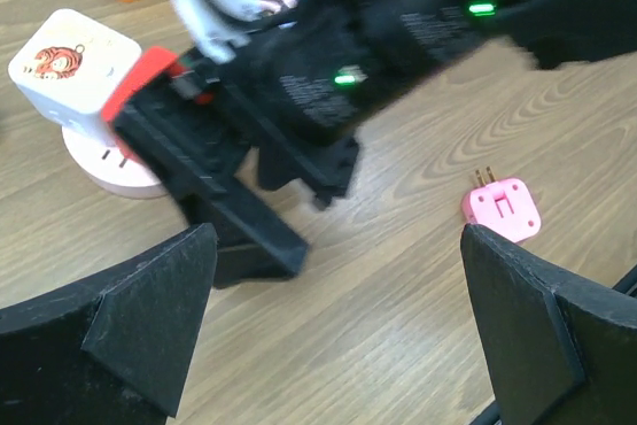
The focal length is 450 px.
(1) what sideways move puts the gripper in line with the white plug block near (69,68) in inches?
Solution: That's 6.4 inches to the left.
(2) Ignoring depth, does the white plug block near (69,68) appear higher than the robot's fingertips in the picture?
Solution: Yes.
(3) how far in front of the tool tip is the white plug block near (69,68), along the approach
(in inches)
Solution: Something like 5.3 inches.
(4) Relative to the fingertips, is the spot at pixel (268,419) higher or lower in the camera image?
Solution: The spot at pixel (268,419) is lower in the camera image.
